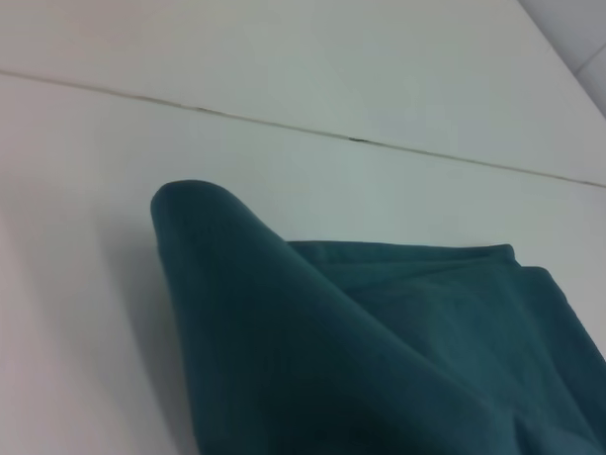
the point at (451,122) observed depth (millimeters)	483
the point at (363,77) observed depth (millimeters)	446
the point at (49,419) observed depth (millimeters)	185
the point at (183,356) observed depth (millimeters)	224
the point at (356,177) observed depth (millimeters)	361
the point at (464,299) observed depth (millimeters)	341
